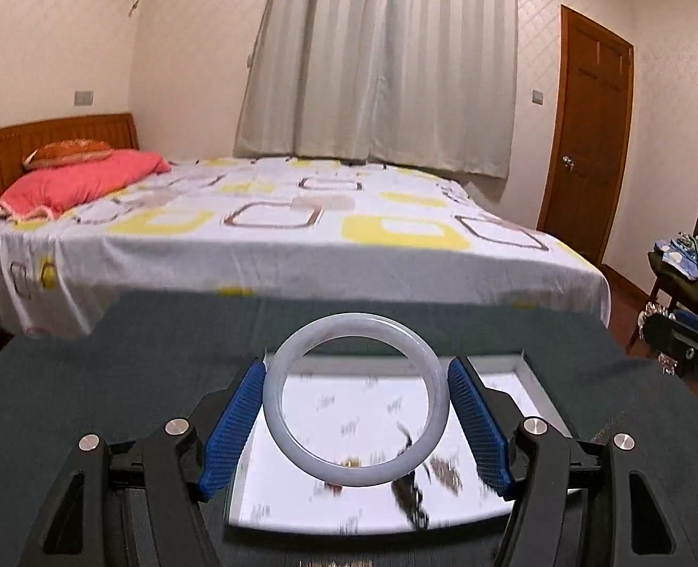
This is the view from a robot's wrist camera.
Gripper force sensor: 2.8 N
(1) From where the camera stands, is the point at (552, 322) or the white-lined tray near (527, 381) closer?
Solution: white-lined tray near (527, 381)
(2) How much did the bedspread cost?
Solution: I can't tell its price from the photo.
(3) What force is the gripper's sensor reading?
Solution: 2.8 N
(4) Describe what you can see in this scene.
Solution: A gripper with blue pads holds a pale, smooth ring over a shallow white tray with a few small items in it, on a dark cloth. Behind it is a bed with a white, yellow and brown patterned cover and reddish pillows. Light curtains and a closed brown wooden door are at the back of the room.
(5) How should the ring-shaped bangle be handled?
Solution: Grip it gently and don't drop it.
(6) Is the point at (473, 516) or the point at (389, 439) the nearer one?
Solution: point at (473, 516)
